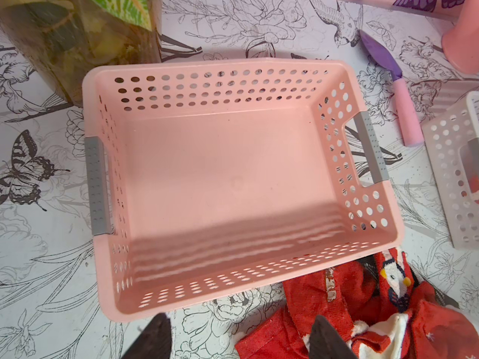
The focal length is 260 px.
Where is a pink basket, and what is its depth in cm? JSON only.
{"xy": [232, 202], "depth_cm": 31.4}
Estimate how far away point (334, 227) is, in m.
0.338
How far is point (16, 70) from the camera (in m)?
0.297
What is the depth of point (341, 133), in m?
0.325
